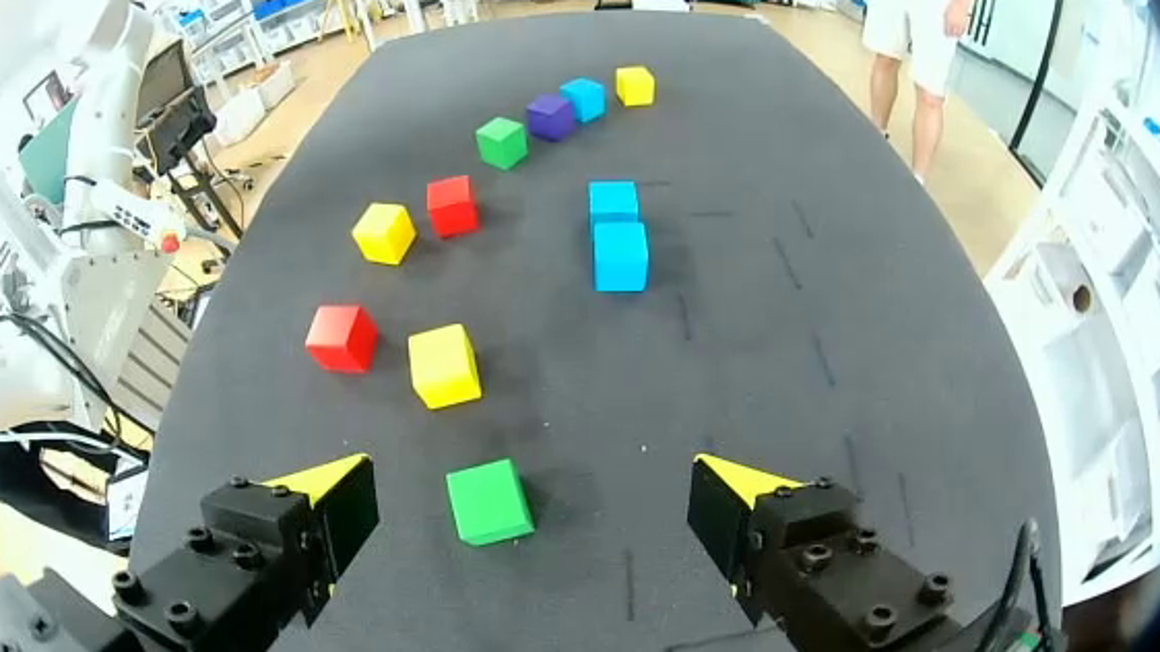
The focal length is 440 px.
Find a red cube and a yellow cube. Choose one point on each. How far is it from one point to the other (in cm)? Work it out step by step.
Red cube: at (343, 333), depth: about 22.8 cm
Yellow cube: at (444, 376), depth: about 20.7 cm
Gap across the image: about 6.8 cm
Depth gap = 22.8 - 20.7 = 2.1 cm
Straight-line distance = sqrt(gap across the image^2 + depth gap^2) = sqrt(6.8^2 + 2.1^2) = 7.1 cm
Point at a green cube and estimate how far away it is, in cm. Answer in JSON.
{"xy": [486, 494], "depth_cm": 17.1}
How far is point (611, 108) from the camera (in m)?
0.398
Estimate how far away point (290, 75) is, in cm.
252.3
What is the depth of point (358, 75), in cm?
54.8
